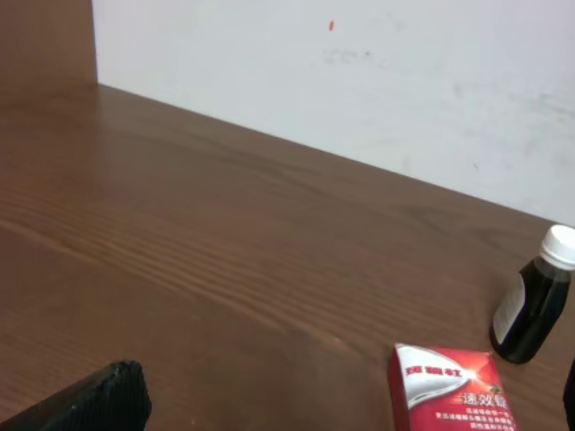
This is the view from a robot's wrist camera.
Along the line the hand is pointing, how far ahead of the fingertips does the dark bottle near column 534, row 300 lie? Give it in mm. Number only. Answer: 199
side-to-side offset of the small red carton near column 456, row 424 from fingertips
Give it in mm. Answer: 63 right
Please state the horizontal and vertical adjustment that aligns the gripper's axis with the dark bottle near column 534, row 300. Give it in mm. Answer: 141 right; 123 down
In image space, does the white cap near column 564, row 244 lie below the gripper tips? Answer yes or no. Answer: No
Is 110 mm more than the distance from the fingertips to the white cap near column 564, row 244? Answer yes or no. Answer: No
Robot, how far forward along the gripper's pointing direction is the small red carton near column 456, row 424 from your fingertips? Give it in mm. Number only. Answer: 102
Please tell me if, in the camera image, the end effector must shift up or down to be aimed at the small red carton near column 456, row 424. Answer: down
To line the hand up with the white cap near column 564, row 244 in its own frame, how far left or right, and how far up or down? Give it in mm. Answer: 153 right; 76 down
